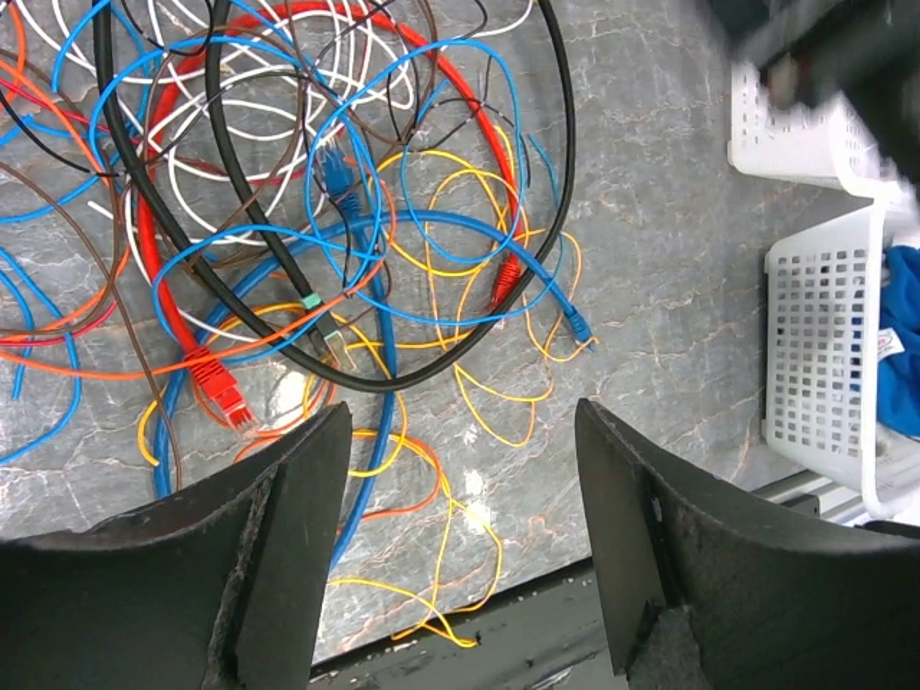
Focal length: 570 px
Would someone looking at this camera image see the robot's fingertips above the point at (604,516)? Yes.
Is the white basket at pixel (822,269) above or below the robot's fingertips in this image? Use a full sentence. In the image, the white basket at pixel (822,269) is above the robot's fingertips.
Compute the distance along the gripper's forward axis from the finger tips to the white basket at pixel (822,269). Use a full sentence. Only counting the approach direction, the white basket at pixel (822,269) is forward of the fingertip plane by 0.26 meters.
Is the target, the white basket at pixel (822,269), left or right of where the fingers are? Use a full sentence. Relative to the end effector, the white basket at pixel (822,269) falls on the right.
